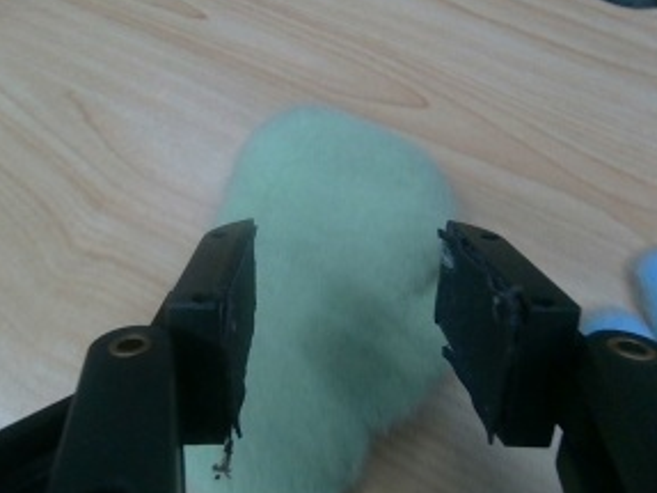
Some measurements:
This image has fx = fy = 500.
In this image, the depth of the spot at 65,225 is roughly 6 inches.
The depth of the spot at 523,409 is 3 inches.
Measured from the camera, the spot at 465,349 is 4 inches away.
